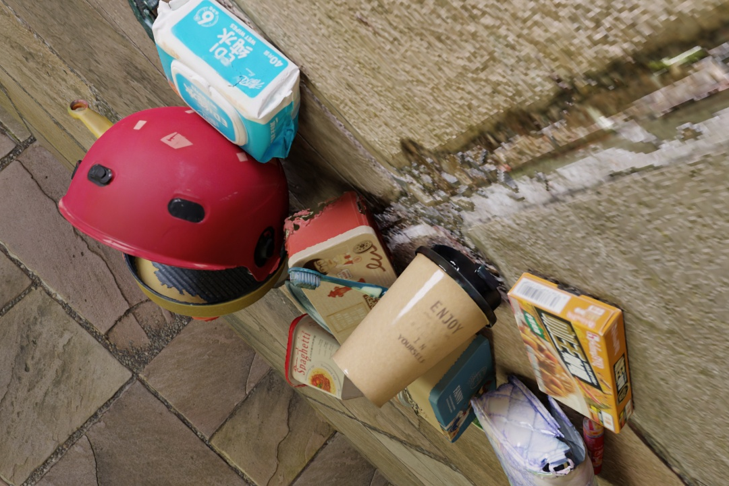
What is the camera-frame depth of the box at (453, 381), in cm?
66.3
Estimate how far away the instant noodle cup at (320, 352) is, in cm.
91.6
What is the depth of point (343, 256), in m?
0.580
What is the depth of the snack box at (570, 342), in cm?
48.3
